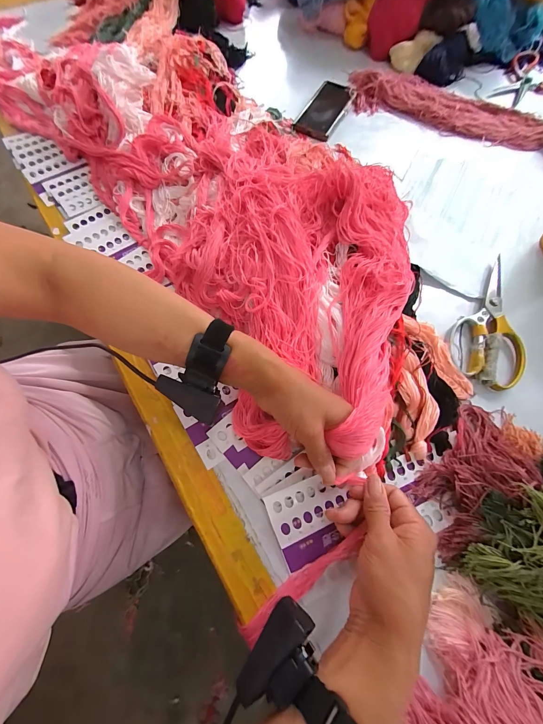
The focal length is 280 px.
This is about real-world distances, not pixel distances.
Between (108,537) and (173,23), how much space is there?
101.5 cm

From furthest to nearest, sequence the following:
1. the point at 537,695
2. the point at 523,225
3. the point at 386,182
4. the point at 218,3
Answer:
the point at 218,3, the point at 523,225, the point at 386,182, the point at 537,695

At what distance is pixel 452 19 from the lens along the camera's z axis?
65.0 cm

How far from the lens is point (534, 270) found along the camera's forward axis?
0.495 m

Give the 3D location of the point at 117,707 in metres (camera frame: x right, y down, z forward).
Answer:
(-0.414, 0.923, 0.683)

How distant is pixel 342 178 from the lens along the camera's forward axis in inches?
14.63

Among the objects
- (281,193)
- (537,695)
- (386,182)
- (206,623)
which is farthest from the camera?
(206,623)

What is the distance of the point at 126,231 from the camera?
0.433m

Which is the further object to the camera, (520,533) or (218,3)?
(218,3)

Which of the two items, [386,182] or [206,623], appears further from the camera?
[206,623]

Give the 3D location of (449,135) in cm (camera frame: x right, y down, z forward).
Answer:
(34.0, -43.6, 60.5)

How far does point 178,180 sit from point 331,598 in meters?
0.573

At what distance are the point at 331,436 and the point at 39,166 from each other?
64.3 centimetres

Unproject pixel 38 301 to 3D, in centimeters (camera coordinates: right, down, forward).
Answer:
(-19.7, -4.9, 22.6)

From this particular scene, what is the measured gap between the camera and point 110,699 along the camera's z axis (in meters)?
0.692

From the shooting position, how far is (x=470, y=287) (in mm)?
454

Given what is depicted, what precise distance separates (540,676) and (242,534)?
27.3cm

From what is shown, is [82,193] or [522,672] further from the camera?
[82,193]

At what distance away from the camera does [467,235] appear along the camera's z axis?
19.63 inches

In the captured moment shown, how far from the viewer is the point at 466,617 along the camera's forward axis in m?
0.283

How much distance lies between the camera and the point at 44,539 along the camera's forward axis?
176 mm

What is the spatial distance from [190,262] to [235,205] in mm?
95

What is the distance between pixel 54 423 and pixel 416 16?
1023mm
